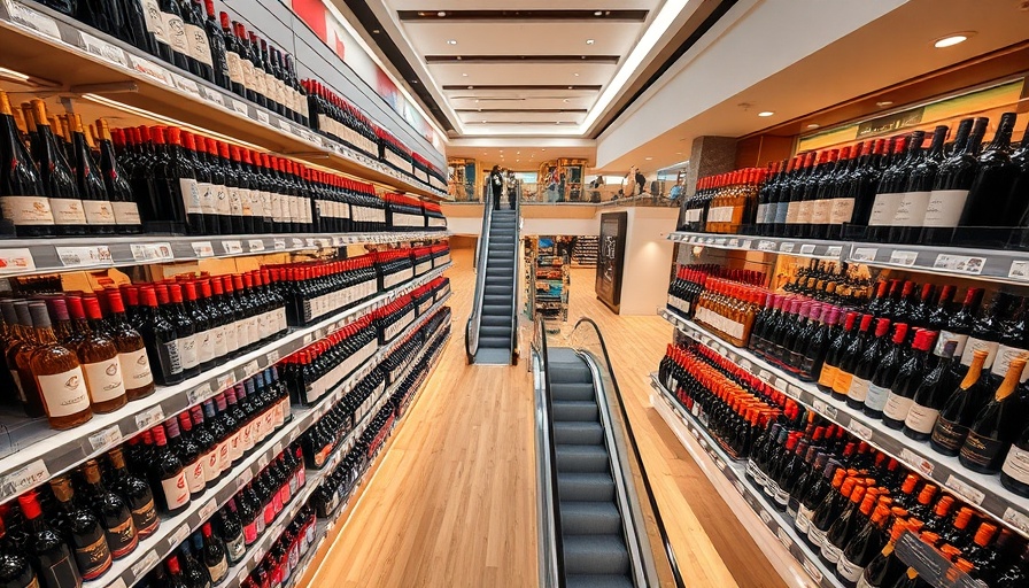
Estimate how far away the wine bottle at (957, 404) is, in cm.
127.1
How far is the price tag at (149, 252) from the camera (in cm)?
113.1
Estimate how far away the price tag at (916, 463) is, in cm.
130.0
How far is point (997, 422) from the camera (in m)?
1.173
